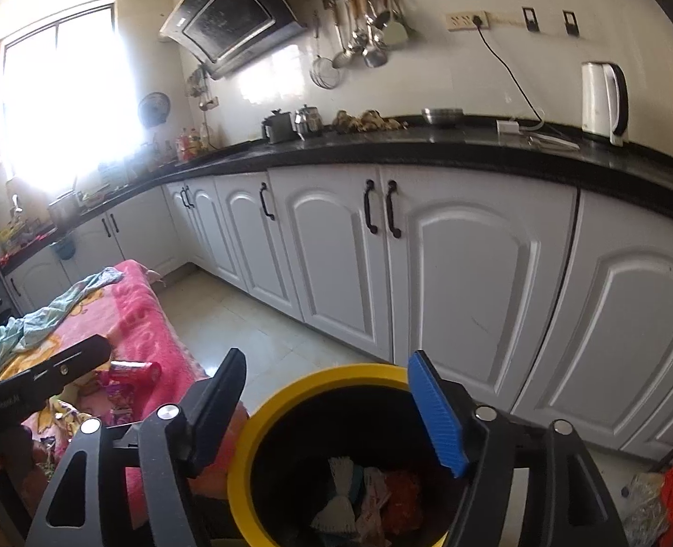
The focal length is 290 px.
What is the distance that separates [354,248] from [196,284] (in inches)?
54.34

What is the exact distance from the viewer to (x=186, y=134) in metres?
1.801

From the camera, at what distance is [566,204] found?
0.341m

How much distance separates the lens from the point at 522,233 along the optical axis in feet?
1.384

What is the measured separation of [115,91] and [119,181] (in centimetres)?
79.7

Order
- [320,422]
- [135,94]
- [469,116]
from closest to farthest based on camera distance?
[320,422], [469,116], [135,94]

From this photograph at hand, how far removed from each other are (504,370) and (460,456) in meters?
0.645

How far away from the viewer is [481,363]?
613 mm

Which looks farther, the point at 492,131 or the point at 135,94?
the point at 135,94

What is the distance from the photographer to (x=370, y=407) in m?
0.358

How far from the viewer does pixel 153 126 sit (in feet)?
5.855

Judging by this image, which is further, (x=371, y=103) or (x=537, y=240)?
(x=371, y=103)

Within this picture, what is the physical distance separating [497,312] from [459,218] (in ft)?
0.693

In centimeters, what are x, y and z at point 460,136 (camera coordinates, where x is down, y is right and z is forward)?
(-27.8, 25.1, 50.0)

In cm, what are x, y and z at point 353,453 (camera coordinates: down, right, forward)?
(29.5, 3.1, 40.8)

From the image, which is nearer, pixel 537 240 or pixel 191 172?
pixel 537 240

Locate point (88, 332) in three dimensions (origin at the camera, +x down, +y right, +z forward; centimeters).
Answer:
(11.6, -50.1, 41.6)

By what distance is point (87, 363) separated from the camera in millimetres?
116

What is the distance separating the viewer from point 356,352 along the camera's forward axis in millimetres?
1052

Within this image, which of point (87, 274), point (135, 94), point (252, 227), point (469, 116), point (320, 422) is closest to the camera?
point (320, 422)

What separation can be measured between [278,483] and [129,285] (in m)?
0.544

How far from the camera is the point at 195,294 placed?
1.626m

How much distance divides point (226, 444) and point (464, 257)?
506 mm
